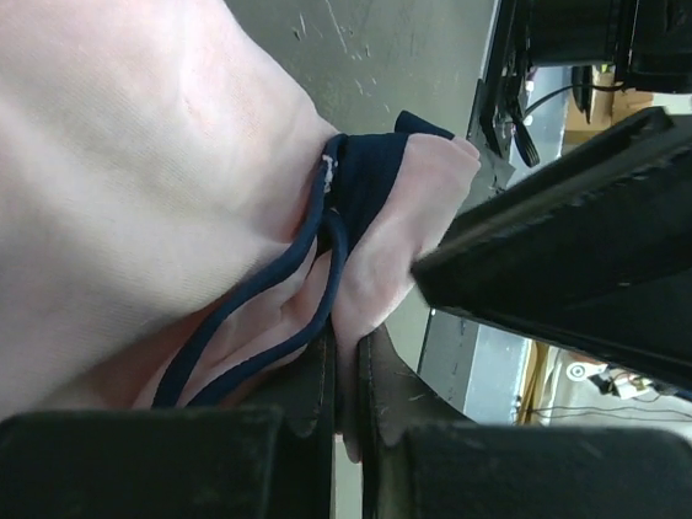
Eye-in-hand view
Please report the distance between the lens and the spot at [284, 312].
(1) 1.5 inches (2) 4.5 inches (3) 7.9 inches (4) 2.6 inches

2

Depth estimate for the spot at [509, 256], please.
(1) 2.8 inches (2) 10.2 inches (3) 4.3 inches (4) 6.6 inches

3

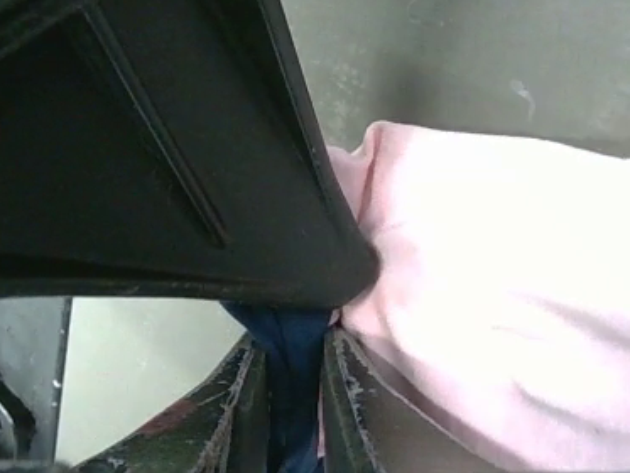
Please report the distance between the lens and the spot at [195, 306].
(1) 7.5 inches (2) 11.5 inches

1

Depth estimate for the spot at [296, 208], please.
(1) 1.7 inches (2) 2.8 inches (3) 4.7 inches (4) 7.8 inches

3

